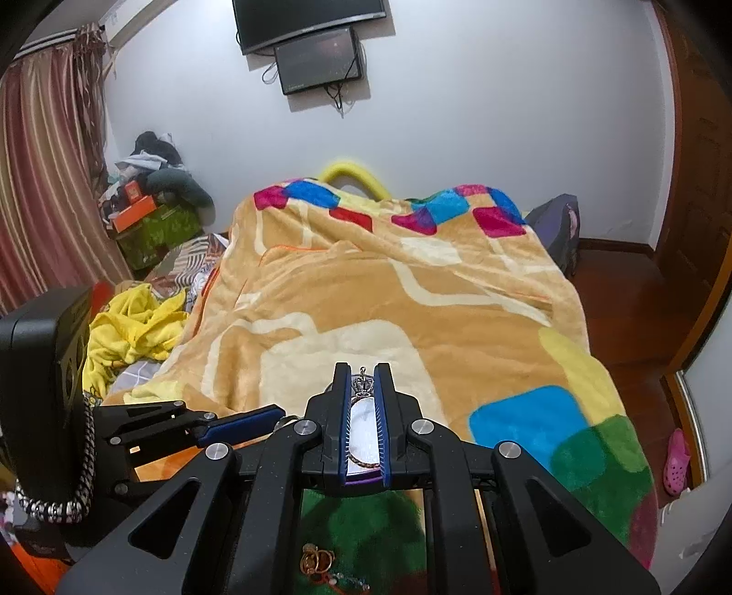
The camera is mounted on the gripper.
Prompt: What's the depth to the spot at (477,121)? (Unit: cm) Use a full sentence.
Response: The distance from the camera to the spot at (477,121) is 106.1cm.

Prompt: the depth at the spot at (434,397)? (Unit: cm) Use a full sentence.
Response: The depth of the spot at (434,397) is 23.1cm.

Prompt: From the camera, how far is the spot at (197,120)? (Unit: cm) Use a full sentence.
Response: Looking through the camera, the spot at (197,120) is about 123.4cm away.

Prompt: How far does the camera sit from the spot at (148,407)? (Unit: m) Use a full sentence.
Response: The depth of the spot at (148,407) is 0.135m.

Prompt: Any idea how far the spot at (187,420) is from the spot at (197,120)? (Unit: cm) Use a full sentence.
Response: The vector from the spot at (187,420) to the spot at (197,120) has a length of 180.8cm.

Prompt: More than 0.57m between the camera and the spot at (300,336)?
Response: Nope

